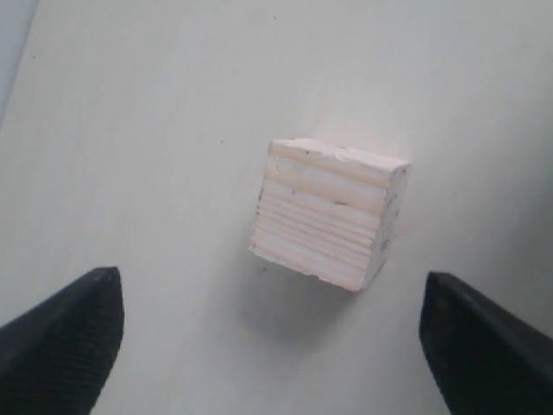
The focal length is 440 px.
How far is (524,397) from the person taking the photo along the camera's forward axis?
0.078m

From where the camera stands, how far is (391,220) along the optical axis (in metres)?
0.185

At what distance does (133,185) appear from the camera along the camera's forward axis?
0.270m

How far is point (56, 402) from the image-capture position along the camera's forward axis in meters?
0.088

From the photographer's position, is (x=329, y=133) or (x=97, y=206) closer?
(x=329, y=133)

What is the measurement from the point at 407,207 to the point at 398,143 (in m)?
0.030

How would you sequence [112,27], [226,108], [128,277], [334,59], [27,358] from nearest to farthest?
[27,358] → [334,59] → [226,108] → [112,27] → [128,277]

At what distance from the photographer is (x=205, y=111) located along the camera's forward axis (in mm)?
241

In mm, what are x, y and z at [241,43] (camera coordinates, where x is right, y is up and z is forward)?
(-18, 86, 226)

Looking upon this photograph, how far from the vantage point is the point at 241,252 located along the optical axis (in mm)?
243

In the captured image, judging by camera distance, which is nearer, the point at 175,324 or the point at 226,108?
the point at 226,108

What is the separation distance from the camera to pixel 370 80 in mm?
201

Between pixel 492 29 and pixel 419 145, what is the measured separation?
0.178ft

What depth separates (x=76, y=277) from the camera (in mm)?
302

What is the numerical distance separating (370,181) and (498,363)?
0.081 metres

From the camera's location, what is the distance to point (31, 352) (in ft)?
0.257

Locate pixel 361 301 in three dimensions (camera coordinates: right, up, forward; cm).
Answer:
(4.2, -4.6, 21.8)

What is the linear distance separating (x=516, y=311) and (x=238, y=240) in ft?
0.445

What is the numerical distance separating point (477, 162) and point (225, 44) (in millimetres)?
138

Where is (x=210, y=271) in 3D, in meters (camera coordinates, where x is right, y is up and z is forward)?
(-0.038, -0.037, 0.254)

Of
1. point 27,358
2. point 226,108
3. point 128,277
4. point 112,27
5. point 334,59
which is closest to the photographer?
point 27,358

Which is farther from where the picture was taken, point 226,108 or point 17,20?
point 17,20

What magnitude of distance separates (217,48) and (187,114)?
0.040 m
